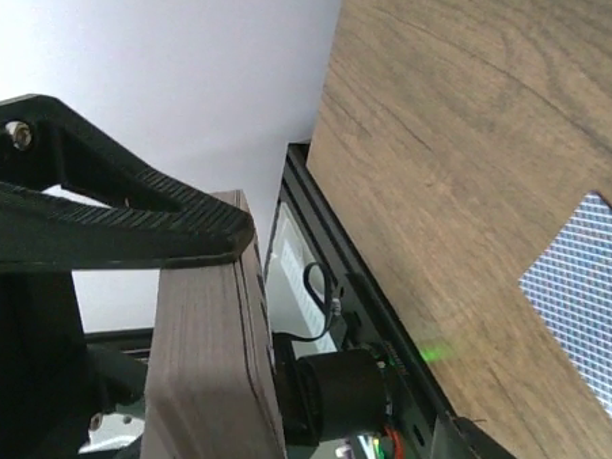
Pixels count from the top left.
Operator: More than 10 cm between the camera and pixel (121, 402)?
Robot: yes
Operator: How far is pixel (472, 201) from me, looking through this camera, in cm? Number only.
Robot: 30.7
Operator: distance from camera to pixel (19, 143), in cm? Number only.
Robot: 12.7
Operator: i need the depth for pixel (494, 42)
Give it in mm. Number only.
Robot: 288
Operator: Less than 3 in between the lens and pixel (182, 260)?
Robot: no
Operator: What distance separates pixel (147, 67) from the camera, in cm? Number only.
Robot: 51.1
